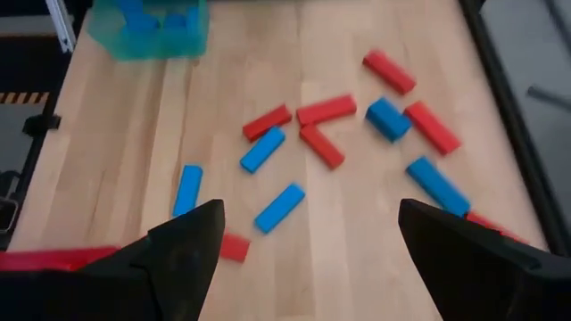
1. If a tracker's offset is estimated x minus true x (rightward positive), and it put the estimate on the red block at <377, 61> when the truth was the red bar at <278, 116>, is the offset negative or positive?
Positive.
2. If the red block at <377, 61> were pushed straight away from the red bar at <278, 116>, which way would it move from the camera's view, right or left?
Right.
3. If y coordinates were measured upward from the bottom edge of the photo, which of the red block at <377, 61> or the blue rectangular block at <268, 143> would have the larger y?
The red block.
